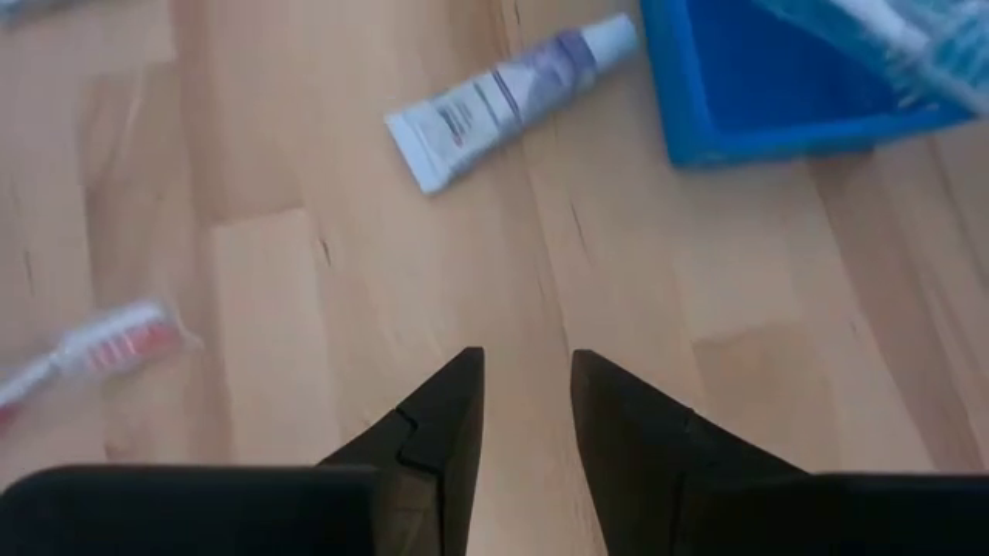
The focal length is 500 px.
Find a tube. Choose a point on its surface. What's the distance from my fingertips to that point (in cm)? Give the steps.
Where the fingertips would meet: pixel (538, 366), depth ≈ 10.9 cm
Tube: pixel (458, 124), depth ≈ 19.5 cm
Ahead = object depth - fingertip depth = 19.5 - 10.9 = 8.6 cm
Right of the fingertips ≈ -2.3 cm
Down from the fingertips ≈ -8.0 cm
Straight-line distance = sqrt(ahead^2 + right^2 + down^2) = sqrt(8.6^2 + (-2.3)^2 + (-8.0)^2) = 12.0 cm
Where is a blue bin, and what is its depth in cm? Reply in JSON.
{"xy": [767, 98], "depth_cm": 20.1}
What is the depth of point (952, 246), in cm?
19.4
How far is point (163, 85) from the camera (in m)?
0.215
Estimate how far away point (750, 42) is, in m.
0.205
